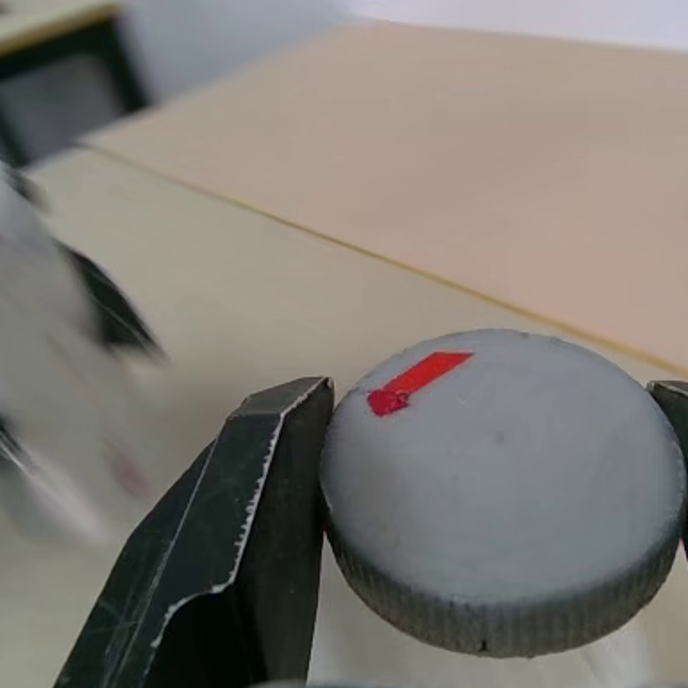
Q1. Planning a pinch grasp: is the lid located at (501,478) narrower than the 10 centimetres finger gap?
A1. Yes.

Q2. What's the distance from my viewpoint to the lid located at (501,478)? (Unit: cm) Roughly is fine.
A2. 8 centimetres.

